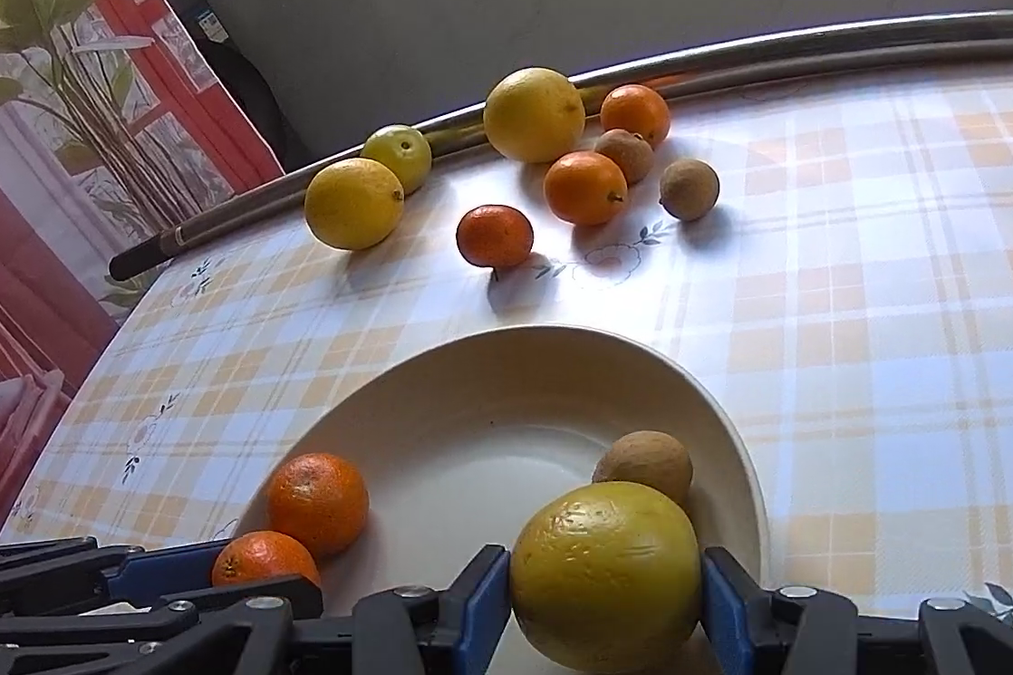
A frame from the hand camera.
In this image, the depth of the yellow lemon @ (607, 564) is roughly 12 centimetres.
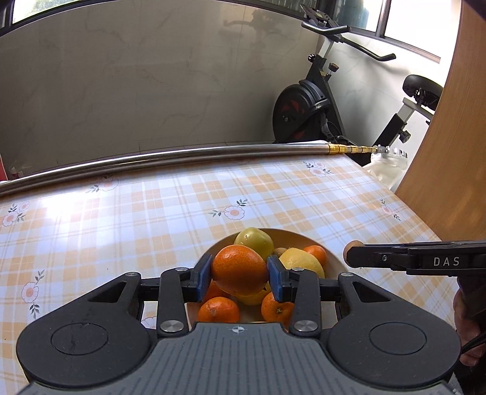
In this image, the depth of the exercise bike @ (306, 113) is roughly 113 centimetres.
